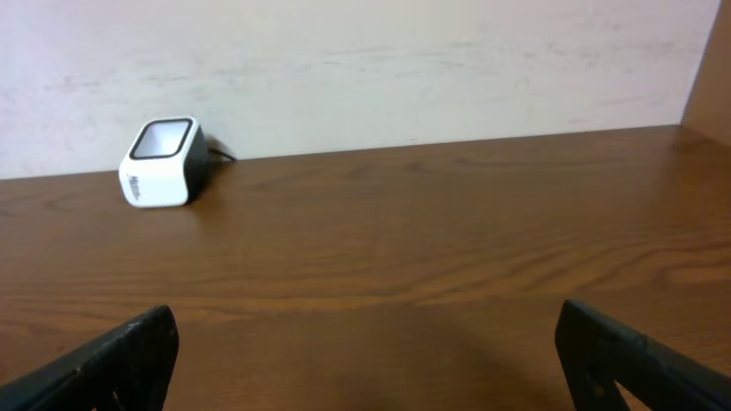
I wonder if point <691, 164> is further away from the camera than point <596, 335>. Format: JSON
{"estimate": true}
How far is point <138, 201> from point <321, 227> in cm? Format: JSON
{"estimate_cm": 26.1}
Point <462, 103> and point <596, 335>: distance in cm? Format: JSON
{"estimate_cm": 54.9}
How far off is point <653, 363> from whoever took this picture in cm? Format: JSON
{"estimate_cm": 6.5}
